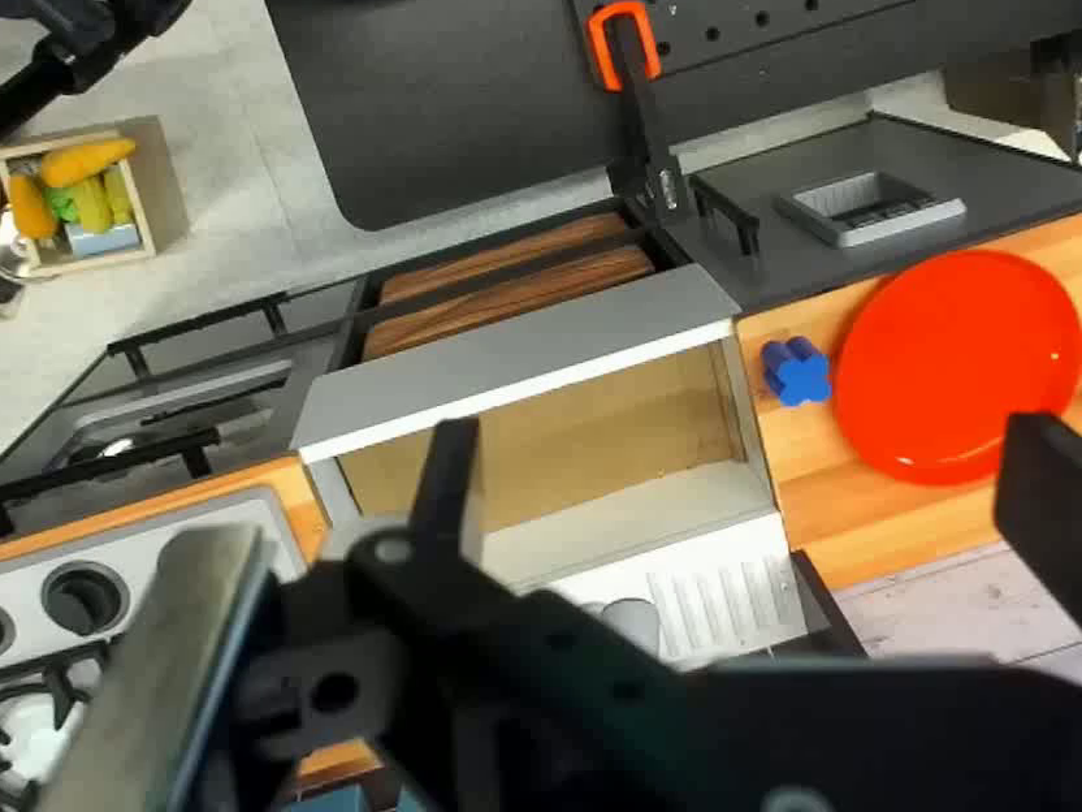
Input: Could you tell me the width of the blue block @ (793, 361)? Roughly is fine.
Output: Around 5 centimeters
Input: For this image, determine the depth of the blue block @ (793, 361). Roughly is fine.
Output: Around 69 centimeters
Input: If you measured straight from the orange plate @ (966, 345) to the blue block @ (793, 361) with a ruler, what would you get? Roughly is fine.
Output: Around 14 centimeters
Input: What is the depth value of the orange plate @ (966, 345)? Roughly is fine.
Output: Around 71 centimeters
